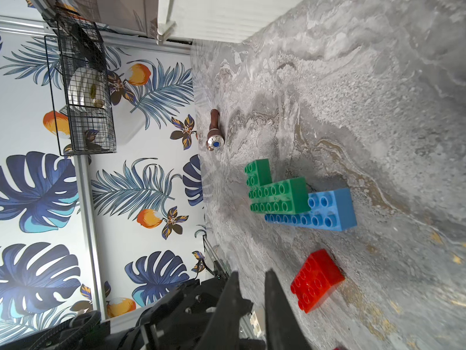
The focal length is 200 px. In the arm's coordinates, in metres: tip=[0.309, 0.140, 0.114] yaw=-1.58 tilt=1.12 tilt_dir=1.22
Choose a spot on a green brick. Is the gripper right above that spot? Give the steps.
Green brick: pixel (257, 169)
Where the gripper would land: (388, 234)
Error right in the picture ~ -0.138 m
Error up in the picture ~ 0.029 m
Picture right, in the arm's axes = (cos(yaw), sin(yaw)) = (cos(-1.58), sin(-1.58)) = (-0.009, -1.000)
Picture up, in the arm's axes = (-sin(yaw), cos(yaw)) = (1.000, -0.009)
Move = error right * picture right + error up * picture up = -0.138 * (-0.009, -1.000) + 0.029 * (1.000, -0.009) = (0.030, 0.138) m
Goal = tip + move = (0.309, 0.140) + (0.030, 0.138) = (0.339, 0.278) m
Distance to move = sqrt(0.030**2 + 0.138**2) = 0.141 m
Lined up (within 0.02 m)? 0.141 >= 0.02, so no
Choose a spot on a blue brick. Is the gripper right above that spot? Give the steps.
Blue brick: pixel (331, 215)
Where the gripper would land: (388, 234)
Error right in the picture ~ -0.033 m
Error up in the picture ~ 0.006 m
Picture right, in the arm's axes = (cos(yaw), sin(yaw)) = (cos(-1.58), sin(-1.58)) = (-0.009, -1.000)
Picture up, in the arm's axes = (-sin(yaw), cos(yaw)) = (1.000, -0.009)
Move = error right * picture right + error up * picture up = -0.033 * (-0.009, -1.000) + 0.006 * (1.000, -0.009) = (0.006, 0.033) m
Goal = tip + move = (0.309, 0.140) + (0.006, 0.033) = (0.315, 0.173) m
Distance to move = sqrt(0.006**2 + 0.033**2) = 0.034 m
Lined up (within 0.02 m)? 0.034 >= 0.02, so no
